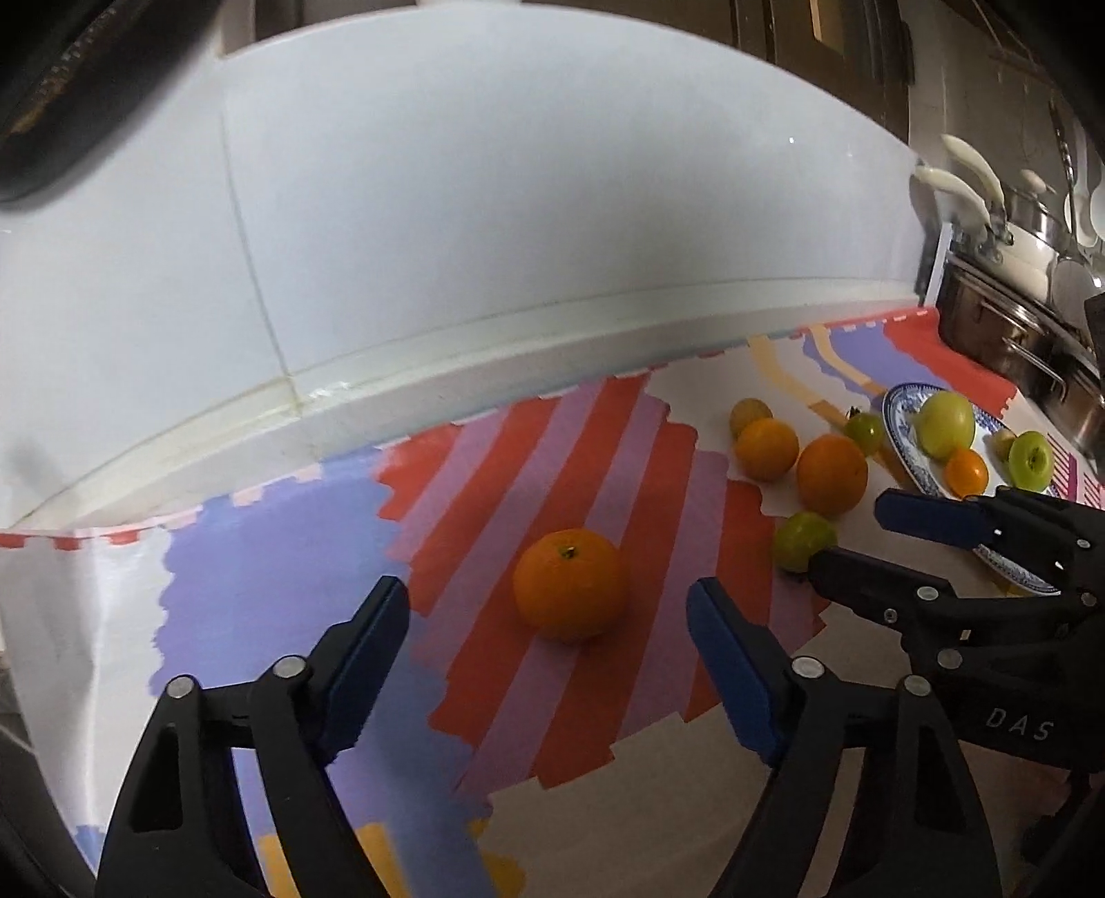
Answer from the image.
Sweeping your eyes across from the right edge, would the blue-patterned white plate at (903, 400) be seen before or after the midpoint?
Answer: before
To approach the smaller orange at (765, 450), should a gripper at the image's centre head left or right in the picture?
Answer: right
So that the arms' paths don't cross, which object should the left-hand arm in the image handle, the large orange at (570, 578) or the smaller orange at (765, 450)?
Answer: the large orange
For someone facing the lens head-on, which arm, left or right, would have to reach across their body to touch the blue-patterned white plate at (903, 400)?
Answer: right
